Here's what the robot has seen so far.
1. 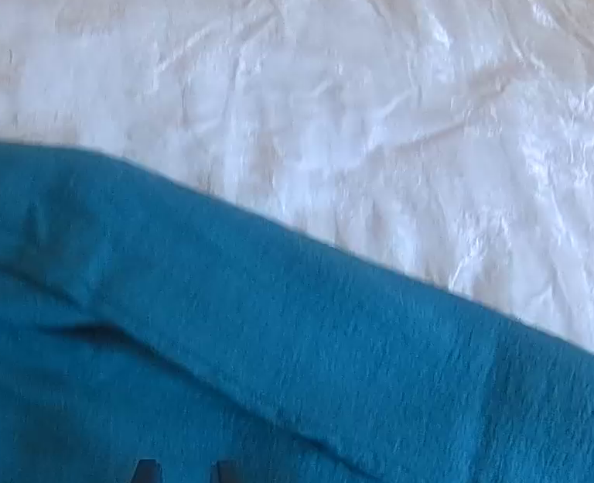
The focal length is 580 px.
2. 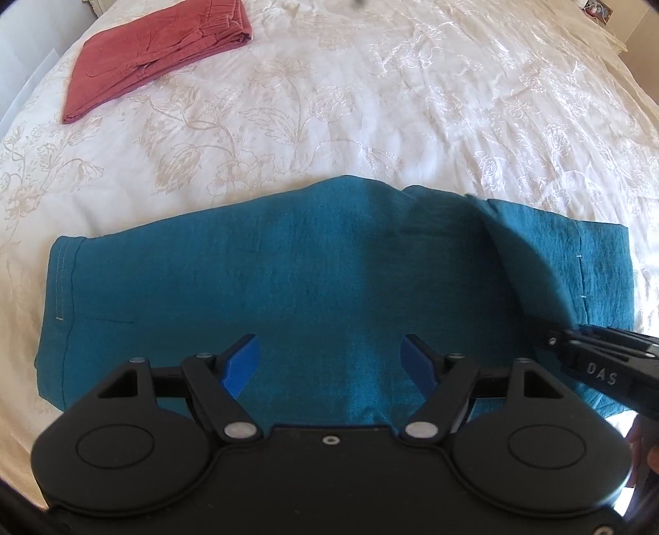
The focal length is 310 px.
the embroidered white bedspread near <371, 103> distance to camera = 31.8 cm
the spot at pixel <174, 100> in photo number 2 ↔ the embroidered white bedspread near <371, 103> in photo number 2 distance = 24.3 cm
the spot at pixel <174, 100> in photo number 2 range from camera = 30.7 cm
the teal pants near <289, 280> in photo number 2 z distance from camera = 24.3 cm
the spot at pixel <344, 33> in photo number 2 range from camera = 35.9 cm
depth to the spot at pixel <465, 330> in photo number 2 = 24.4 cm
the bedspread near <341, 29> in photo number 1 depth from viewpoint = 49.8 cm
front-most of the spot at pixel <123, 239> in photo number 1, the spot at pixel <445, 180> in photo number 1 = The spot at pixel <123, 239> in photo number 1
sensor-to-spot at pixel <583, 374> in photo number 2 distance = 15.9 cm
